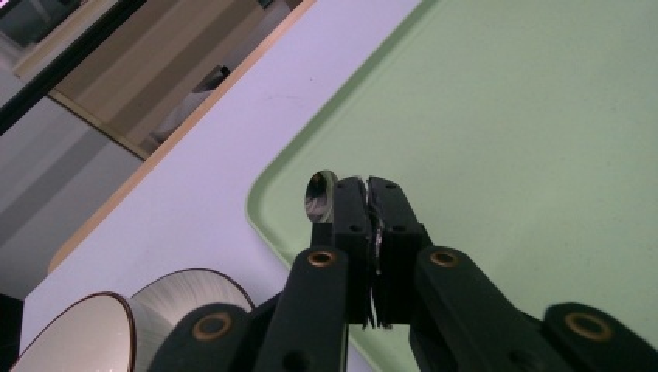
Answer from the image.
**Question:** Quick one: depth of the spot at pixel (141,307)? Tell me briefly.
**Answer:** Approximately 16.1 cm.

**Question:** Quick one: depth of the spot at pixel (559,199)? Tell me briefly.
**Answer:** Approximately 15.5 cm.

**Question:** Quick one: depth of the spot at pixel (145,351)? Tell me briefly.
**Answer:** Approximately 14.0 cm.

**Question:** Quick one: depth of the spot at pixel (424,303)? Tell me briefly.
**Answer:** Approximately 7.2 cm.

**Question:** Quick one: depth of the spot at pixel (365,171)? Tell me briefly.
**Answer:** Approximately 22.5 cm.

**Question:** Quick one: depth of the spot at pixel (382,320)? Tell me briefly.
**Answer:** Approximately 8.5 cm.

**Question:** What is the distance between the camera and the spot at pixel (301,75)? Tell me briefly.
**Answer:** Around 34.8 cm.

